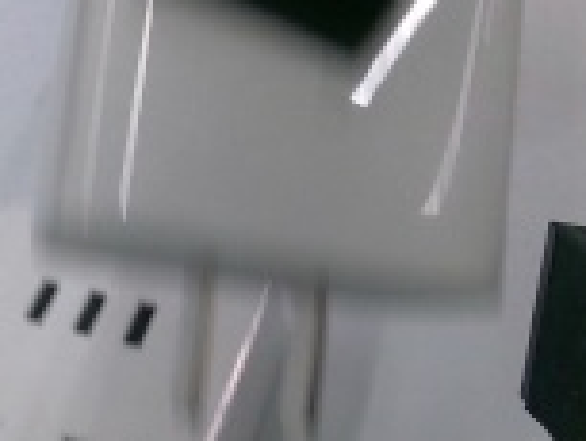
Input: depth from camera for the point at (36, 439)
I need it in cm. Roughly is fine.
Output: 18 centimetres.
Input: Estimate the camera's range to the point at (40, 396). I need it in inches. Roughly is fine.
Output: 8 inches.
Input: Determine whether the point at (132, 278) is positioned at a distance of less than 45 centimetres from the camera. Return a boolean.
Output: True
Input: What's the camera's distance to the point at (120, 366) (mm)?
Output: 195 millimetres.
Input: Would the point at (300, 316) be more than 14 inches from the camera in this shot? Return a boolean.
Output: False
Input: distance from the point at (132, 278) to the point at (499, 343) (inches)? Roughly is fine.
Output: 4 inches.
